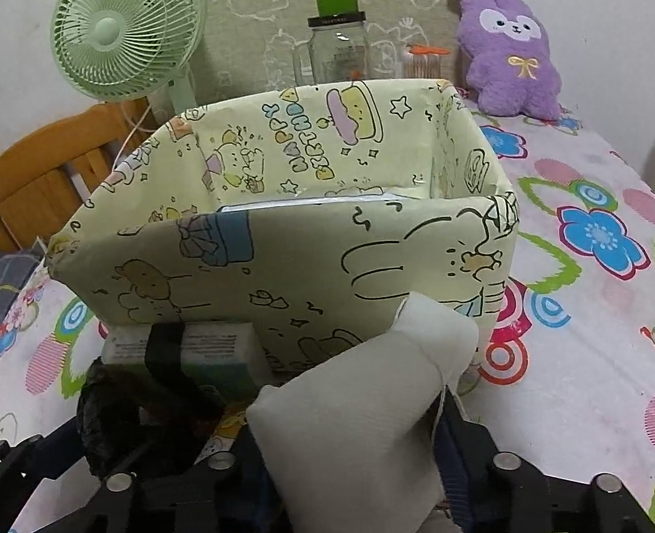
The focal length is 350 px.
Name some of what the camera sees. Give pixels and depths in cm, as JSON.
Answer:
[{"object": "white cloth pouch", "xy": [366, 428], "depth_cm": 7.8}, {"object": "purple plush toy", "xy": [509, 56], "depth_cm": 35.4}]

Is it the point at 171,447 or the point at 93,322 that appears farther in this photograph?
the point at 93,322

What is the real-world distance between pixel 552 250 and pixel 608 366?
0.308ft

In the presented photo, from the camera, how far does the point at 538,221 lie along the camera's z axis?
9.03 inches

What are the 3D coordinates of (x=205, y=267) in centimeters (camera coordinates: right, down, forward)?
(-4.3, 0.0, 12.0)

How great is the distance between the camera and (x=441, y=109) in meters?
0.190

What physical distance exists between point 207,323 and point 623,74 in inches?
29.65

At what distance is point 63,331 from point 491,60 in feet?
1.816

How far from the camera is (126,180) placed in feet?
0.594

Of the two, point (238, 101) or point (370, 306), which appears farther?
point (238, 101)

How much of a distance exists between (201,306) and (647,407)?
8.79 inches

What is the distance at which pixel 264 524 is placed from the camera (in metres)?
0.060

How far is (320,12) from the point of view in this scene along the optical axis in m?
0.359

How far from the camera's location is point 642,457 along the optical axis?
9.8 centimetres

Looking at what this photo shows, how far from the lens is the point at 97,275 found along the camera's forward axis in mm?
125

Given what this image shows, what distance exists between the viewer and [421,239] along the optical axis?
0.100 m

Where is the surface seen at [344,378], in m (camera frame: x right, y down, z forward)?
(0.004, 0.027, 0.084)

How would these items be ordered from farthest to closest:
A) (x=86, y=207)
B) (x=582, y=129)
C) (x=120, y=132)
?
(x=120, y=132) → (x=582, y=129) → (x=86, y=207)
